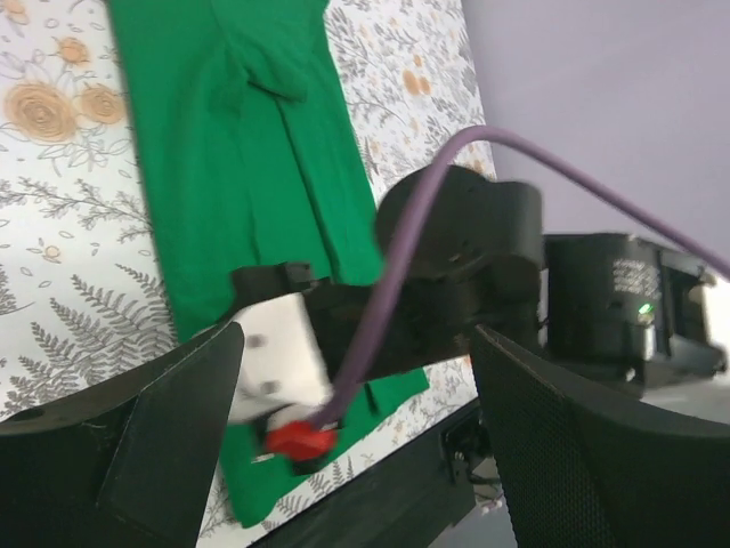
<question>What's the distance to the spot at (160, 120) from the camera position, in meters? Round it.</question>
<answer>0.34 m</answer>
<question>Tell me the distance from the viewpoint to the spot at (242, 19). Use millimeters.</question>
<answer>413 mm</answer>
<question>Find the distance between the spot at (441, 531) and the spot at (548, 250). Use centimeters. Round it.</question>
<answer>44 cm</answer>
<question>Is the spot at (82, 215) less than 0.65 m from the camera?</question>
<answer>yes</answer>
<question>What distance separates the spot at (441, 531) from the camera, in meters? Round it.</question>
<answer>0.54 m</answer>
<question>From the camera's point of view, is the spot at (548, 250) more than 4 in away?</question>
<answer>yes</answer>
